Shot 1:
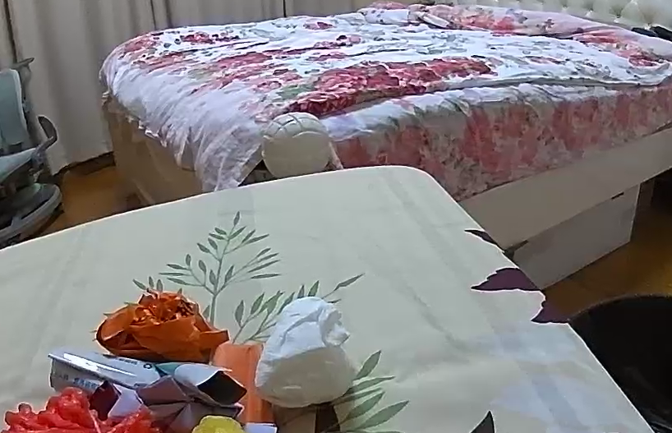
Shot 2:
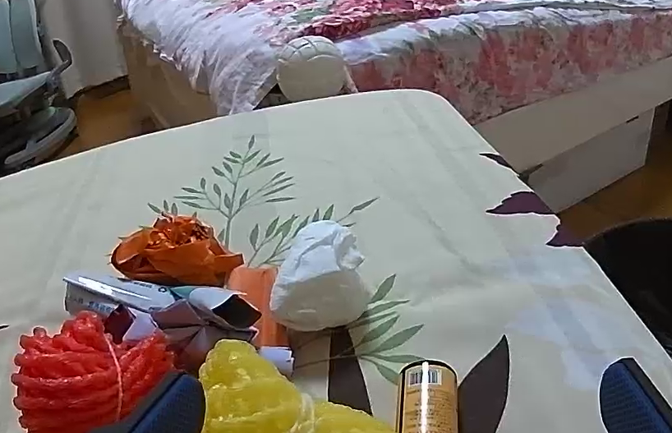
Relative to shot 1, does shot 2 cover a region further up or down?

Down

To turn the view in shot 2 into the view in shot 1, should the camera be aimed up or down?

Up

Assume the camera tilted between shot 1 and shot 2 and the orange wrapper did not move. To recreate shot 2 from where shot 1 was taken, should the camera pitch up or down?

Down

